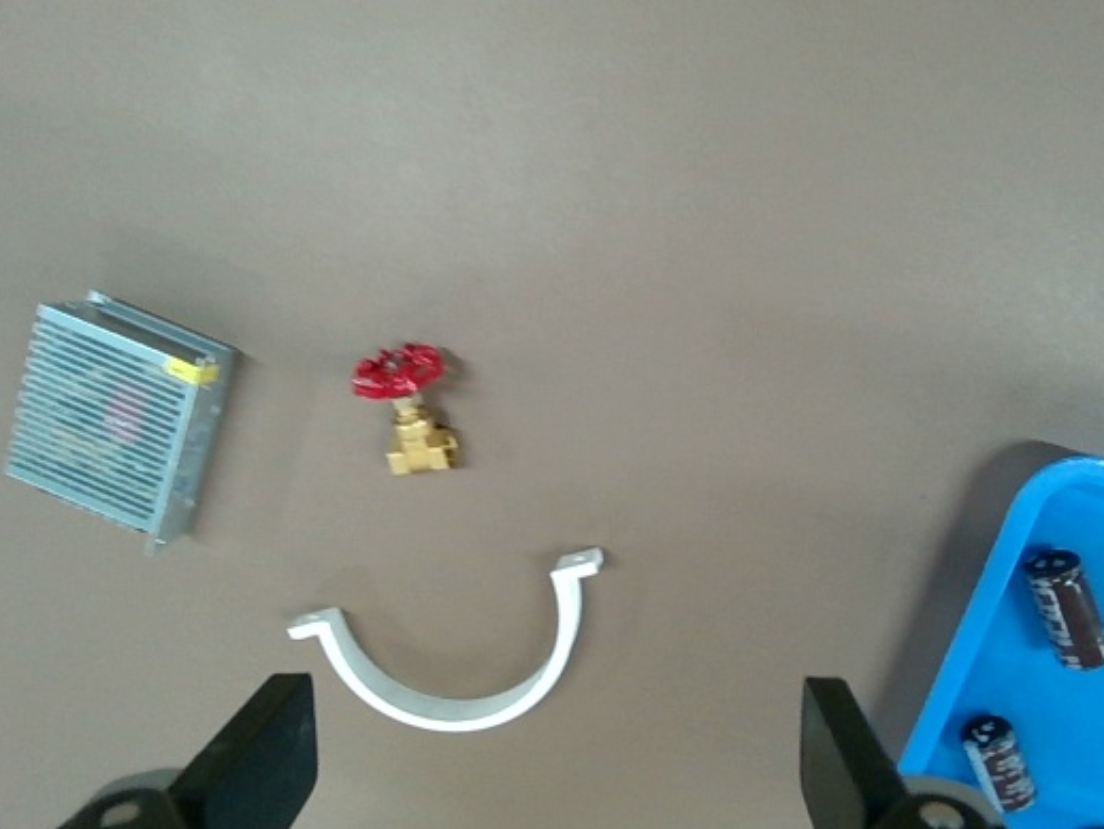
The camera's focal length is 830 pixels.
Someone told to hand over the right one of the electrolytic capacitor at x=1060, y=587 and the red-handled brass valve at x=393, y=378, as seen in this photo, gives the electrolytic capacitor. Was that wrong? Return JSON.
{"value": "no"}
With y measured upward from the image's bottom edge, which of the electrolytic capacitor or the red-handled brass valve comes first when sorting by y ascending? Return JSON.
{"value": "the electrolytic capacitor"}
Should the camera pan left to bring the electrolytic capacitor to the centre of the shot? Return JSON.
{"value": "no"}
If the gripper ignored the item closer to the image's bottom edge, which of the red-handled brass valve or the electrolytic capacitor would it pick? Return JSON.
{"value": "the red-handled brass valve"}
